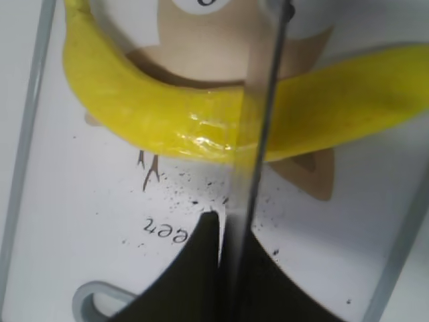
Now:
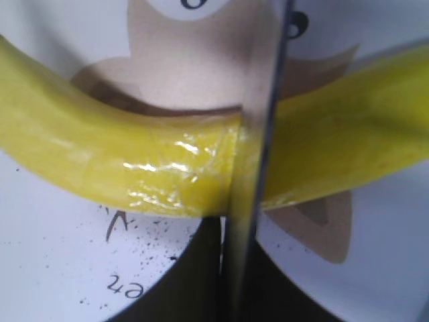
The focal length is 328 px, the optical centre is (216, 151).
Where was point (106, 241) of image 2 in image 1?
[143, 191]
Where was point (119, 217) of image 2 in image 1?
[153, 171]
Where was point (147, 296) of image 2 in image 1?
on the gripper
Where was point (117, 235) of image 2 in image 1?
[151, 185]
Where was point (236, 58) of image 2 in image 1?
[240, 41]
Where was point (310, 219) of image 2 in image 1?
[302, 167]
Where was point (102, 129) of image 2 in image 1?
[142, 95]
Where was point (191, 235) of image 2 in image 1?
[208, 183]
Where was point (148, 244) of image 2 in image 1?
[175, 192]
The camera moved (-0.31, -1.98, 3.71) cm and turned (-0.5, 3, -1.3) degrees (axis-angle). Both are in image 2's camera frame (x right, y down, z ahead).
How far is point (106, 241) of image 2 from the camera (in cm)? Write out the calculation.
Match in image 1: (143, 191)
Lens distortion: small
Corrected for the turn = (143, 191) rotated by (0.5, -3, 1.3) degrees = (124, 187)
Parallax in y = 187 - 241 = -54 px
Pixels from centre = 187 - 151 = 36 px
Depth = (focal length · move down - pixels from centre · move ahead) / parallax = (328 · (-1.98) - 36 · 3.71) / (-54) = (-649.44 - 133.56) / (-54) = -783 / (-54) = 14.5 cm
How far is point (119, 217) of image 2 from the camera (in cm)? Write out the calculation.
Match in image 1: (153, 171)
Lens distortion: small
Corrected for the turn = (153, 171) rotated by (0.5, -3, 1.3) degrees = (135, 167)
Parallax in y = 167 - 217 = -50 px
Pixels from centre = 167 - 151 = 16 px
Depth = (focal length · move down - pixels from centre · move ahead) / parallax = (328 · (-1.98) - 16 · 3.71) / (-50) = (-649.44 - 59.36) / (-50) = -708.8 / (-50) = 14.2 cm
